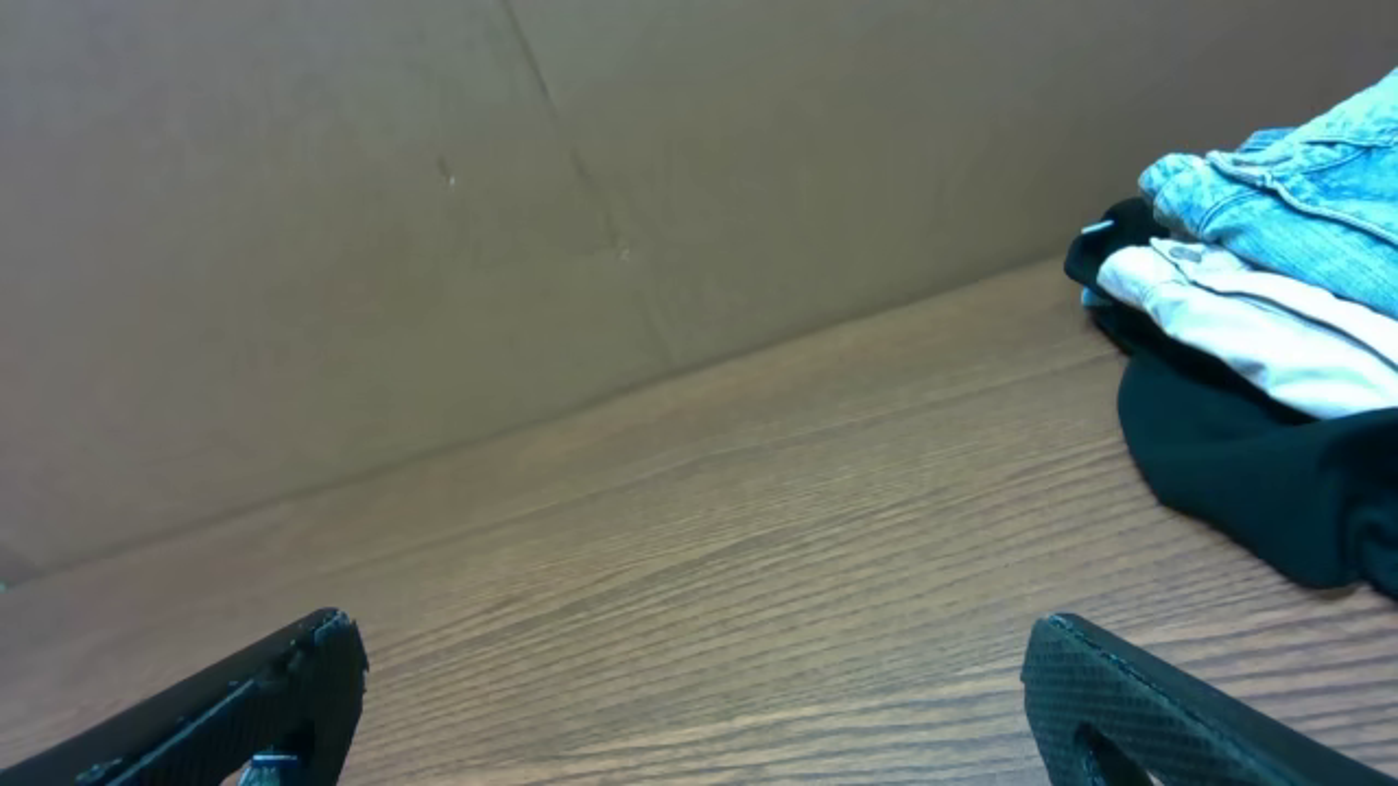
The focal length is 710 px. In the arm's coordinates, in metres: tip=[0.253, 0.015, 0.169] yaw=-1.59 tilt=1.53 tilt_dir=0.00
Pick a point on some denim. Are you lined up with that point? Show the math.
Denim: at (1289, 199)
Going straight down, the gripper lands: below the picture
Offset right in the picture ≈ 0.282 m
Offset up in the picture ≈ 0.295 m
Picture right, in the arm's axes = (cos(yaw), sin(yaw)) = (cos(-1.59), sin(-1.59)) = (-0.019, -1.000)
Picture up, in the arm's axes = (-sin(yaw), cos(yaw)) = (1.000, -0.019)
Move = offset right × picture right + offset up × picture up = 0.282 × (-0.019, -1.000) + 0.295 × (1.000, -0.019) = (0.290, -0.288) m
Target = tip + move = (0.253, 0.015) + (0.290, -0.288) = (0.543, -0.273) m
Length of the move = √(0.290² + (-0.288)²) = 0.409 m
Lined up (within 0.02 m)? 0.409 ≥ 0.02, so no
